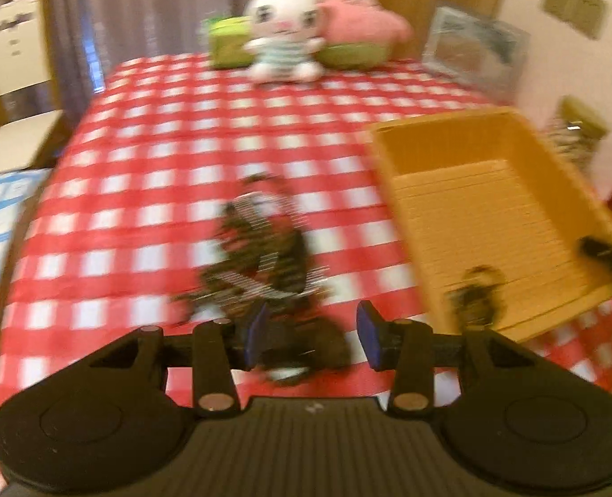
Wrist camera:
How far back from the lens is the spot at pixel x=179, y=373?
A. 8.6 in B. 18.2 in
A.
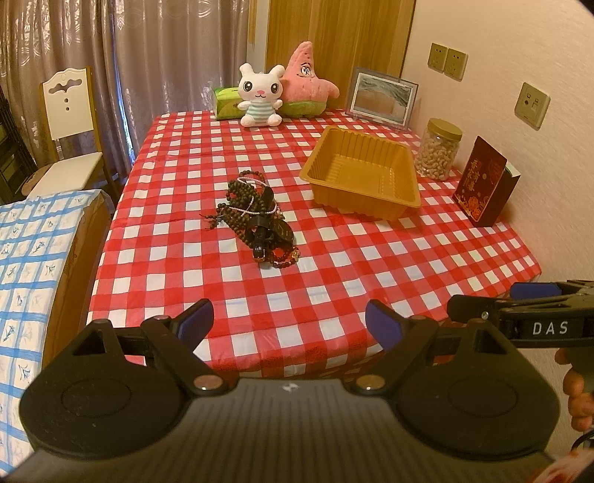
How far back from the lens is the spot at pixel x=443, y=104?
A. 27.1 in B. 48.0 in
A.
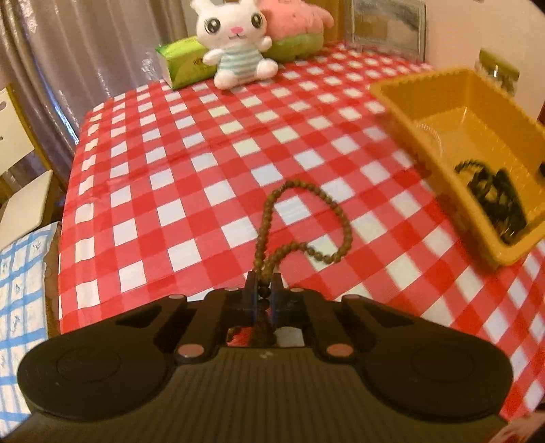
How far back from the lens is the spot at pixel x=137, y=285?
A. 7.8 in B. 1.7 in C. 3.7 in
A.
